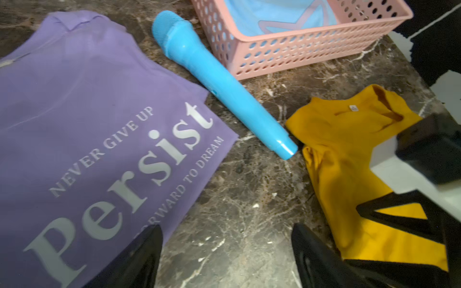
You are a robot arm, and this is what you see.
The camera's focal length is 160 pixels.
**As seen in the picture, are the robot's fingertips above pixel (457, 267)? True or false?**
True.

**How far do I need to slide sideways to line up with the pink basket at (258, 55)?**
Right: 4.0 centimeters.

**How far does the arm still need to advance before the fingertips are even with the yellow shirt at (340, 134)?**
14.9 centimeters.

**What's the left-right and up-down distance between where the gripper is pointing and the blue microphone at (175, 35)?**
Left: 6.1 centimeters, up: 10.5 centimeters.

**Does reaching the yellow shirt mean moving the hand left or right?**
Right.

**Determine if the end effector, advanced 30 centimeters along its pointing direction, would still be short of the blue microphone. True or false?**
False.

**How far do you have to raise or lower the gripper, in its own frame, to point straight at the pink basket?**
Up: 8.5 centimeters.

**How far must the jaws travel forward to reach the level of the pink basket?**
16.3 centimeters.

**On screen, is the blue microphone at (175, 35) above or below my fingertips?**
Above.

